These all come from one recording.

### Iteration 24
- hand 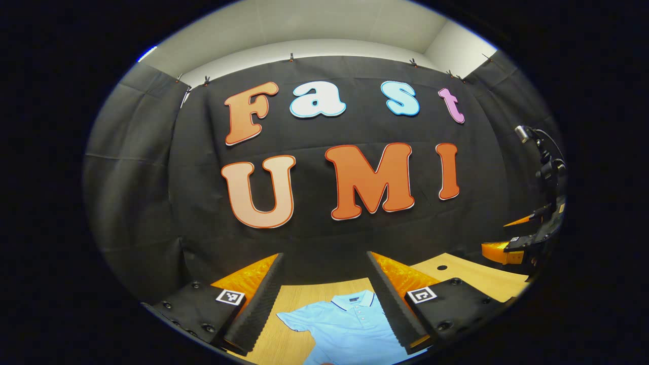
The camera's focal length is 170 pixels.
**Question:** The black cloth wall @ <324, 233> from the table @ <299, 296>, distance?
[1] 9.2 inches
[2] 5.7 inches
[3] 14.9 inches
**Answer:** 3


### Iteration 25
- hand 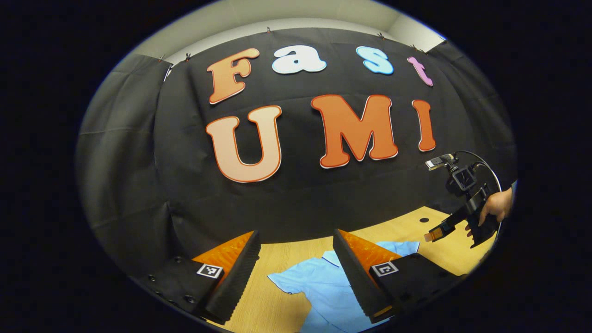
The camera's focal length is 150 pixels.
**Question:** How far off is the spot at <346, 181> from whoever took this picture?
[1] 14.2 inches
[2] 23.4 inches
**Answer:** 2

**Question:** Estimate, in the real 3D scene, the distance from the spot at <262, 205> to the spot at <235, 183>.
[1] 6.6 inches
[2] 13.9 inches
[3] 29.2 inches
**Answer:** 1

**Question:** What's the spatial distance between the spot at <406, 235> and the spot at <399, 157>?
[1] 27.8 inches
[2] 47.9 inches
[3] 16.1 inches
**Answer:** 3

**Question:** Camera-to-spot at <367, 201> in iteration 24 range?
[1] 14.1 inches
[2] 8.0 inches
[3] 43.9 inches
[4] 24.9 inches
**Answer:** 4

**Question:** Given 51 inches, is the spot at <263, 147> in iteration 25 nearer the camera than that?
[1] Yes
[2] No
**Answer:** 1

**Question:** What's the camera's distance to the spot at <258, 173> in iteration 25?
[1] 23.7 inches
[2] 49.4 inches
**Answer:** 1

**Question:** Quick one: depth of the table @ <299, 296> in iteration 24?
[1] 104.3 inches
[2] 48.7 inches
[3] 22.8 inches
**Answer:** 3

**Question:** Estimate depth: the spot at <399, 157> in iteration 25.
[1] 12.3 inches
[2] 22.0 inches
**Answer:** 2

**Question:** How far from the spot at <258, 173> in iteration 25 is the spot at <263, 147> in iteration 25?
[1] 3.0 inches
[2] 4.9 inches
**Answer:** 2

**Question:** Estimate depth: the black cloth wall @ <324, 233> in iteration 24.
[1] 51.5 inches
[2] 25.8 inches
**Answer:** 2

